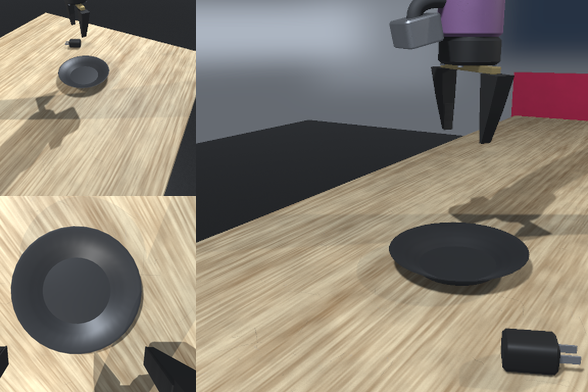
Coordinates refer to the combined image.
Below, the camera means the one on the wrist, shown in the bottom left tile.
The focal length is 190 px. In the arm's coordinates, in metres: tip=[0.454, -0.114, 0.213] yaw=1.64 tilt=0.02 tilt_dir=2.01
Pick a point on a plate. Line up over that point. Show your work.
Plate: at (76, 289)
Going straight down, the gripper lands at: (75, 294)
Gap right in the picture ≈ 0.001 m
Gap up in the picture ≈ 0.006 m
Picture right, in the arm's axes = (cos(yaw), sin(yaw)) = (cos(1.64), sin(1.64)) = (-0.069, 0.998)
Picture up, in the arm's axes = (-sin(yaw), cos(yaw)) = (-0.998, -0.069)
Move = gap right × picture right + gap up × picture up = 0.001 × (-0.069, 0.998) + 0.006 × (-0.998, -0.069) = (-0.006, 0.001) m
Goal = tip + move = (0.454, -0.114) + (-0.006, 0.001) = (0.448, -0.113) m
Distance to move = √((-0.006)² + 0.001²) = 0.006 m
Lined up before moving (within 0.02 m)? 0.006 < 0.02, so yes
